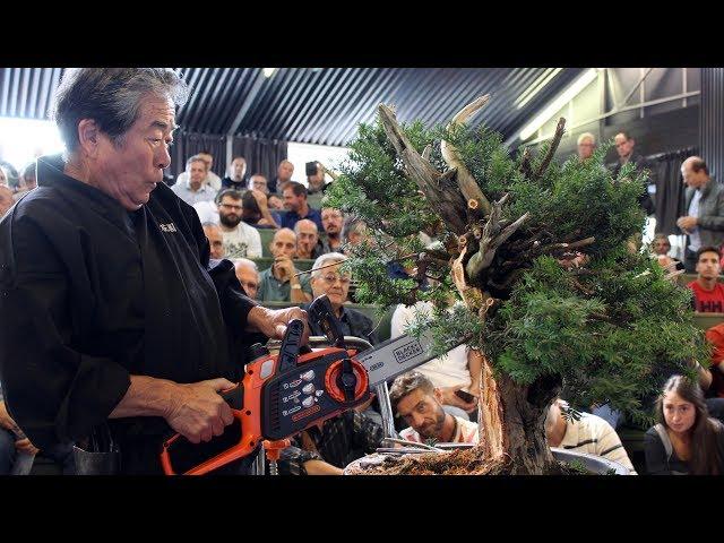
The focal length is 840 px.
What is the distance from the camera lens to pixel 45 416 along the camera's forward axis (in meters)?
1.23

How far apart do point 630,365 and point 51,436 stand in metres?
0.88

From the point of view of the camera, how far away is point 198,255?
1624mm

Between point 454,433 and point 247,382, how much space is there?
1.34 metres

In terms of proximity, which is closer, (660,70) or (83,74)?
(83,74)

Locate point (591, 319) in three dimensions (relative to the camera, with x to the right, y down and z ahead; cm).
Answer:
(36, 7, 130)

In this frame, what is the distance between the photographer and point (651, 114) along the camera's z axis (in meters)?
10.1

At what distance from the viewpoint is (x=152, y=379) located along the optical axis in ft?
4.28

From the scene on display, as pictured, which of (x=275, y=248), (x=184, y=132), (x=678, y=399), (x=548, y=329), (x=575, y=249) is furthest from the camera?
(x=184, y=132)

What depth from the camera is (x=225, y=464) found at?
137 cm

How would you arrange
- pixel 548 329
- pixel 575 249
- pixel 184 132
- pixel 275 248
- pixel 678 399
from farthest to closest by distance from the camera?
pixel 184 132, pixel 275 248, pixel 678 399, pixel 575 249, pixel 548 329

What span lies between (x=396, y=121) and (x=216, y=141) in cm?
873

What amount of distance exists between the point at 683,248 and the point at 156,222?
635 cm

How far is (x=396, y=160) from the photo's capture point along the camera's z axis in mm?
1610

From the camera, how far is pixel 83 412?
4.00ft

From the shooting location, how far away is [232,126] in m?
9.88

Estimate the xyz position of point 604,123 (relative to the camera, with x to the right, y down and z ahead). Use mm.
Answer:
(3114, -1894, 10734)

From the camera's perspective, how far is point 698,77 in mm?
9633

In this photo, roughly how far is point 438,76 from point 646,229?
8.57 meters

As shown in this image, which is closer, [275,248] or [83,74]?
[83,74]

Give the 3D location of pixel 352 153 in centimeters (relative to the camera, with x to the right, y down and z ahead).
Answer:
(-2, -23, 162)

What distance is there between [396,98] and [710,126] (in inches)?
138

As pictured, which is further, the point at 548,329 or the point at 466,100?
the point at 466,100
